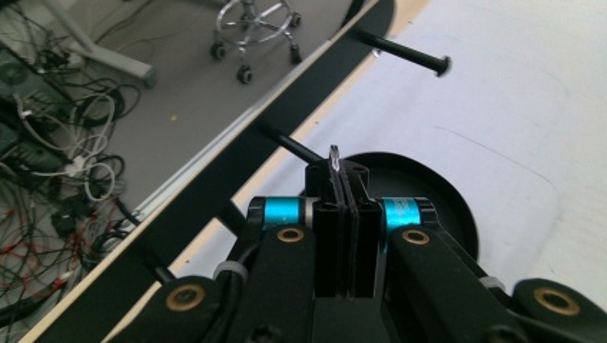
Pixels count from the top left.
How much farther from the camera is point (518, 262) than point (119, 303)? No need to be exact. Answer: 15 cm.
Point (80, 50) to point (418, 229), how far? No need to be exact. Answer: 186 cm.
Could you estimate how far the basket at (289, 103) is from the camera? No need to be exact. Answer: I don't see any basket in this image.
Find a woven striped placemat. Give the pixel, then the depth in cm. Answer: No woven striped placemat in view, so I can't say.
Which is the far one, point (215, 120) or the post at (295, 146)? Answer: Point (215, 120).
